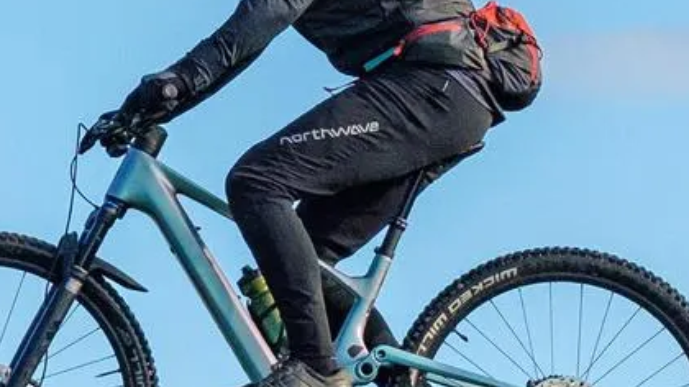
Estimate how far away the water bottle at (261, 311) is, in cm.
1110.9
